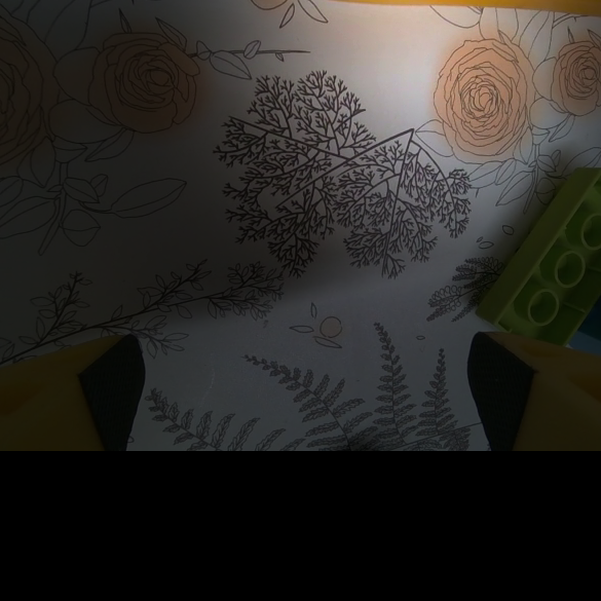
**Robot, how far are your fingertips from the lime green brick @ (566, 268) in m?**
around 0.10 meters

